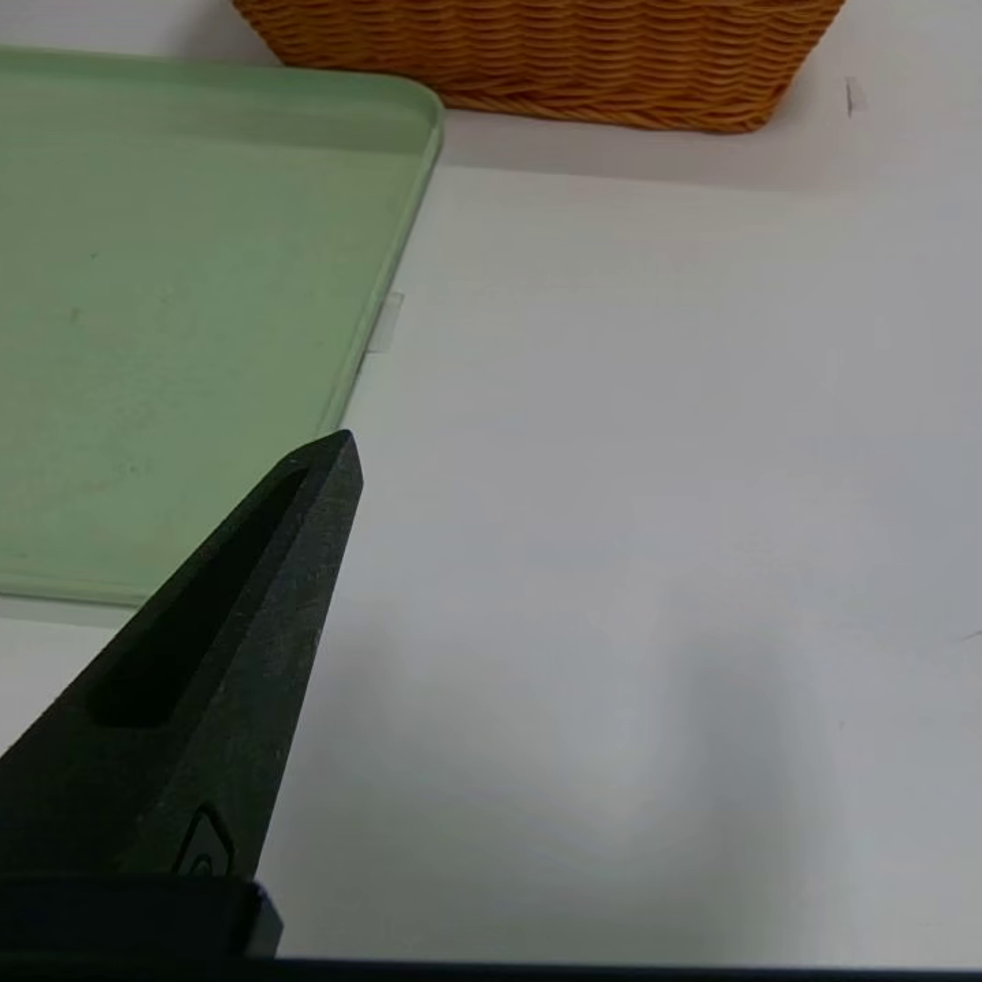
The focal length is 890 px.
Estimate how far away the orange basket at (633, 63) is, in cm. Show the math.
Actual span ≈ 21.9 cm
Edges: (300, 66), (798, 66)
Apparent span = 798 − 300 = 498 px
Depth = focal length × actual span / apparent span = 890 × 21.9 / 498 = 39.1 cm
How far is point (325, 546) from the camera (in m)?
0.115
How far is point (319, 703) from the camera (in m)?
0.227
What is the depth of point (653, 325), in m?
0.322
